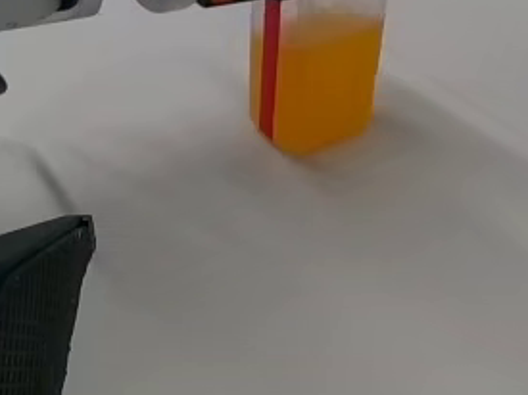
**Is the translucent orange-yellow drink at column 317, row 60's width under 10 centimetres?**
yep

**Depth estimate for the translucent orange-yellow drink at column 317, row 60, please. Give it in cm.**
Approximately 34.7 centimetres.

